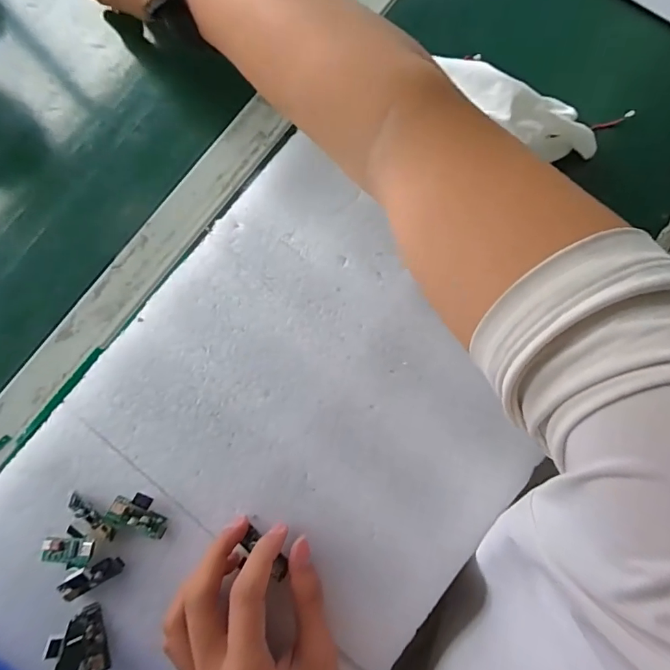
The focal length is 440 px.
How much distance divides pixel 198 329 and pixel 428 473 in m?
0.18

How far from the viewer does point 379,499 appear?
0.29 metres

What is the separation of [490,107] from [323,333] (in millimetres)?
200

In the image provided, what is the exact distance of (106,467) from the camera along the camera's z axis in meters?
0.30

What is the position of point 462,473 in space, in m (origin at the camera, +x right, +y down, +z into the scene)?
(0.082, 0.089, 0.285)

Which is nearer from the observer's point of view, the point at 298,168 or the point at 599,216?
the point at 599,216

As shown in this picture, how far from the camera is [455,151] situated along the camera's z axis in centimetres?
19.2

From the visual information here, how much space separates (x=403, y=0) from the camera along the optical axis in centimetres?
38.0

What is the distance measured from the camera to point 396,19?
1.241 ft

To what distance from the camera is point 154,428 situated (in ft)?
0.99

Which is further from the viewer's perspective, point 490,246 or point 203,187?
point 203,187

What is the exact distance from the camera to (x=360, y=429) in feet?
0.97

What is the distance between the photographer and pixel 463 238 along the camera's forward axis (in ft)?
0.65

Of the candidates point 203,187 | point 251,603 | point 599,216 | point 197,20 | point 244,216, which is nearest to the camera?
point 599,216

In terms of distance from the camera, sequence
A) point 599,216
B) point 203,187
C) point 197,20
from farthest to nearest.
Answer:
point 203,187 > point 197,20 > point 599,216

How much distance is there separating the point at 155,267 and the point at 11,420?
0.16 meters

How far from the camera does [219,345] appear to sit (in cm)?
30.9

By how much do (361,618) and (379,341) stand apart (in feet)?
0.58

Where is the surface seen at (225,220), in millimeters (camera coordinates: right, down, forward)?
(-80, -84, 324)

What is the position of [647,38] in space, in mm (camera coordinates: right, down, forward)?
(259, -246, 368)

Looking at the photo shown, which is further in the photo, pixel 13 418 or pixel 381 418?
pixel 13 418

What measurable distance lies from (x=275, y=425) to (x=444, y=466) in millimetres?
115

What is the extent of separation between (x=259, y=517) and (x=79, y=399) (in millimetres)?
148
